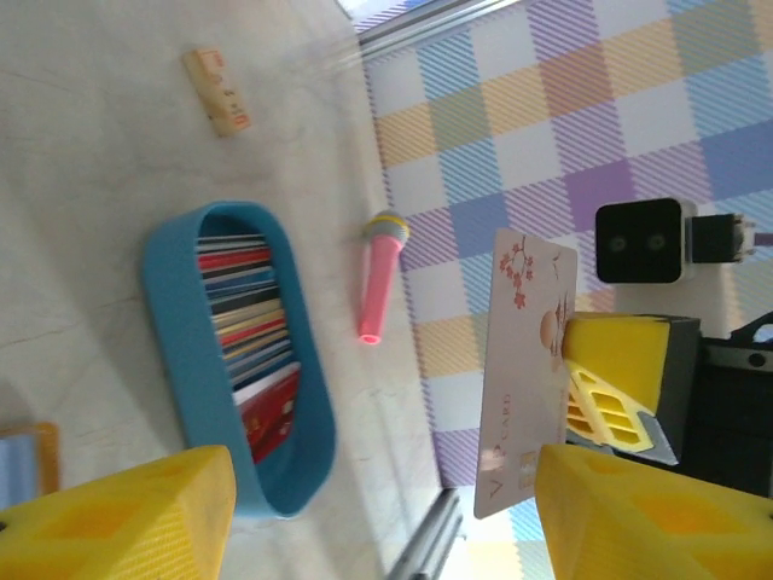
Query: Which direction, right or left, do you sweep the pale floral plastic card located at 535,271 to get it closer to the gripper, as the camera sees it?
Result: Left
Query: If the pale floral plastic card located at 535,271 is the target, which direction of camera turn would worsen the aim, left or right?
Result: Left
